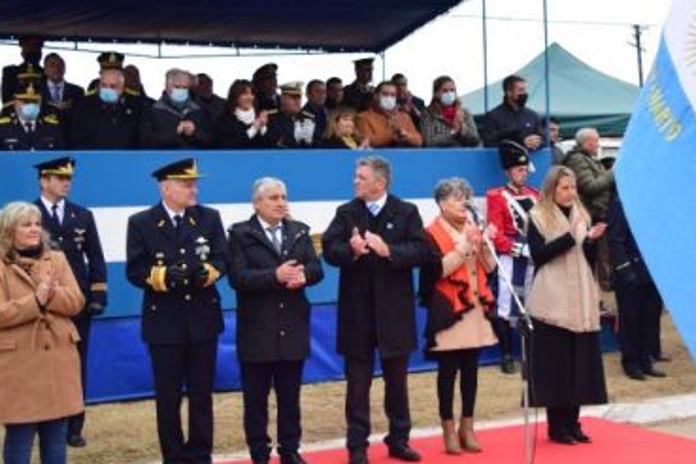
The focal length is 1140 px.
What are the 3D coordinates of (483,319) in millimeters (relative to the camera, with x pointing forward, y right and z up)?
(8347, 998, -645)

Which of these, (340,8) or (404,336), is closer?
(404,336)

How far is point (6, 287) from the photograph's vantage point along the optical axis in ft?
23.2

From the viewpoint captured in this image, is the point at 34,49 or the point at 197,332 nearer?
the point at 197,332

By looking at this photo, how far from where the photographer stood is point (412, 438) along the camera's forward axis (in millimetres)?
9245

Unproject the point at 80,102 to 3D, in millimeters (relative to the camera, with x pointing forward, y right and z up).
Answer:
(11047, -2500, 1219)

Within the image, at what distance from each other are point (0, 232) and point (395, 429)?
3010mm

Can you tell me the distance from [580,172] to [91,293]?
536 cm

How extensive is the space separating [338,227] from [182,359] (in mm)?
1414

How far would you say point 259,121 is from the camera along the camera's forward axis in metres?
11.5

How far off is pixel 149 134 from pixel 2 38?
418 centimetres

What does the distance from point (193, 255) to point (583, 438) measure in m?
3.32

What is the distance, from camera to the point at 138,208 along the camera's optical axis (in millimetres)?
10599

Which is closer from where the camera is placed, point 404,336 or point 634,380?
point 404,336

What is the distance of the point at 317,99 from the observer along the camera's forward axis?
12.7 metres

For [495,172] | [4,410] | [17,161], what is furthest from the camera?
[495,172]

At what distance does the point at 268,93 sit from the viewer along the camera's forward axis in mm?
12370

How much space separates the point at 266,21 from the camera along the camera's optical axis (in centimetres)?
1434

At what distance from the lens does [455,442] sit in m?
8.45

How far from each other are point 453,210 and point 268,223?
139cm

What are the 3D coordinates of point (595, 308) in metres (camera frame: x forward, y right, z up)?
(8.55, 1.88, -0.58)

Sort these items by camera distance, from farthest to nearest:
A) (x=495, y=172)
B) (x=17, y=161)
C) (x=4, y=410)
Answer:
1. (x=495, y=172)
2. (x=17, y=161)
3. (x=4, y=410)

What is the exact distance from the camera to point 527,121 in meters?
12.8
